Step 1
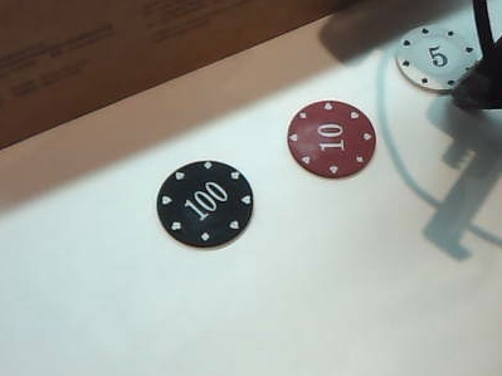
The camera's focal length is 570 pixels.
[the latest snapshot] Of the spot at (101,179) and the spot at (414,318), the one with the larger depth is the spot at (101,179).
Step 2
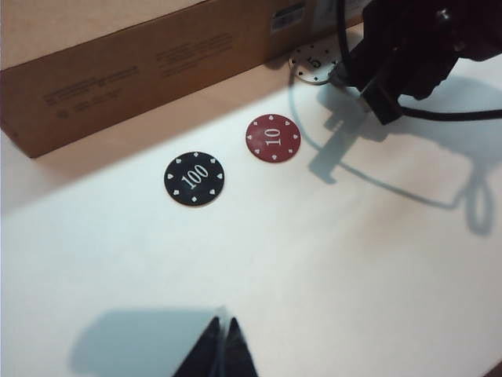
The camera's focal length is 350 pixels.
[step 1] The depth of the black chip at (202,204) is 233 mm.
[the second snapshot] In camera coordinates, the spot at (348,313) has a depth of 201 mm.
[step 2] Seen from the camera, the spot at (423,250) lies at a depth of 220 mm.
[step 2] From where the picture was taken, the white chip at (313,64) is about 279 mm away.
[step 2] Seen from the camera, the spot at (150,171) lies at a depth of 231 mm.
